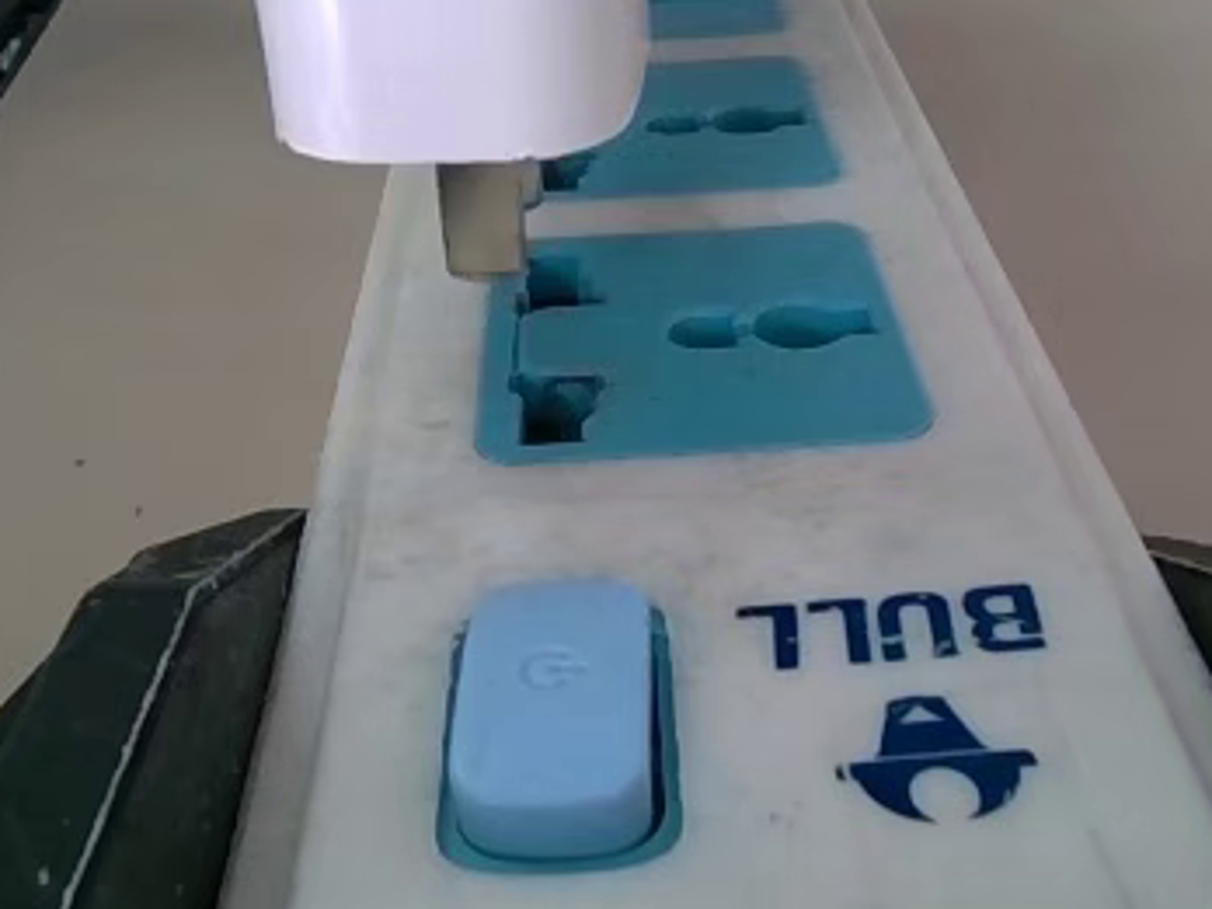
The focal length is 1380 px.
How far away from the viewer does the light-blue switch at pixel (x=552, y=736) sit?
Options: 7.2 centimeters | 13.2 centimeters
7.2 centimeters
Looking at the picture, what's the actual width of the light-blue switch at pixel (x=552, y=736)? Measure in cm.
1.1 centimeters.
